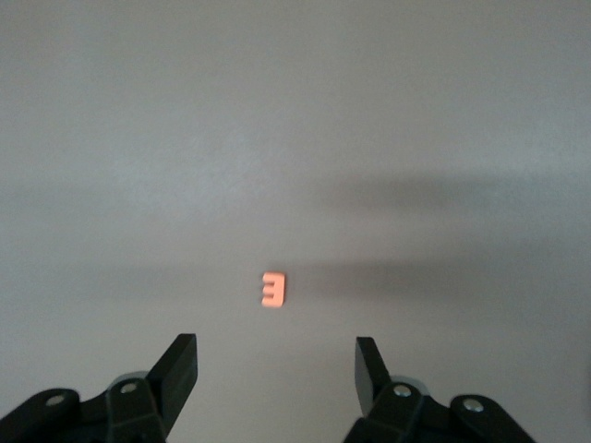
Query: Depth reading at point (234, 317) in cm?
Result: 35.8
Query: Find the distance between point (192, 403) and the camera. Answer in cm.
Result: 37.2
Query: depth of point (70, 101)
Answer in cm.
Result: 34.4
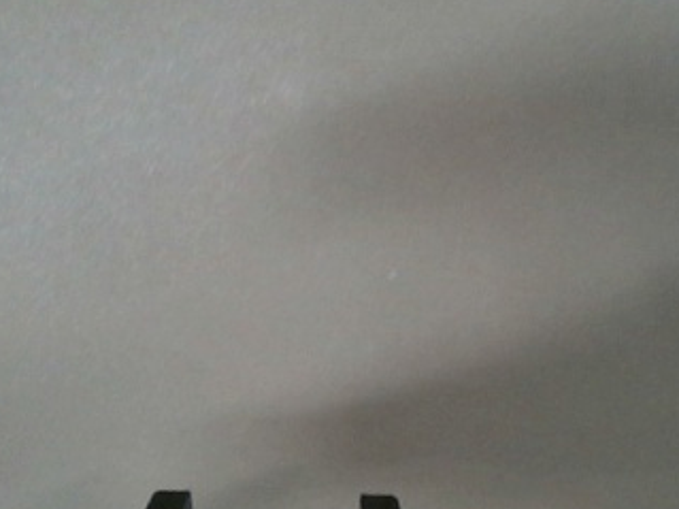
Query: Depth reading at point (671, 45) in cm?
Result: 18.6
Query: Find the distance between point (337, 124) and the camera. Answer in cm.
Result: 19.5
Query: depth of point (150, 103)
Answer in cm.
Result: 19.8
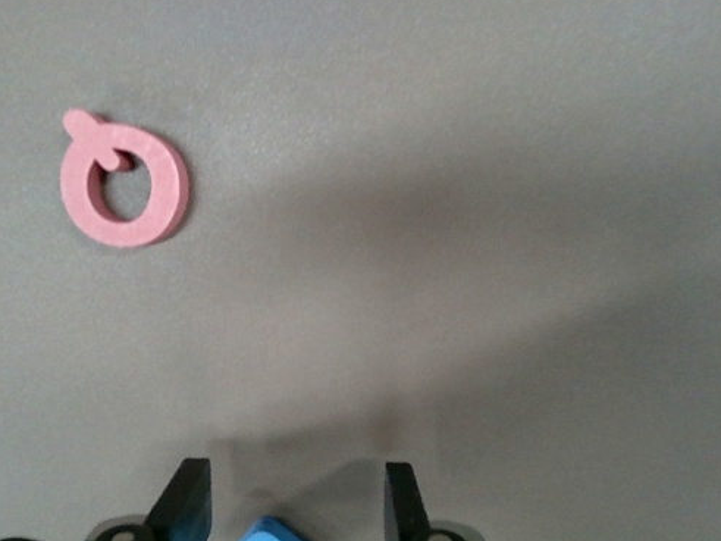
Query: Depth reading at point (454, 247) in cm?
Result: 15.5
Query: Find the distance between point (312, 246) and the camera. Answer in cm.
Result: 15.6
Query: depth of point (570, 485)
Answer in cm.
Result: 16.4
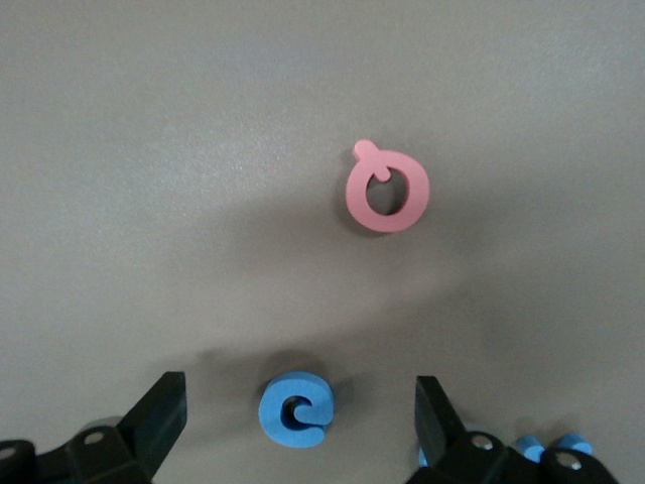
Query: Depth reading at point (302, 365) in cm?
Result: 17.2
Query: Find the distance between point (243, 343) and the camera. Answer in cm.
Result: 17.0
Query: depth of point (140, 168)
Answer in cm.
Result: 16.1
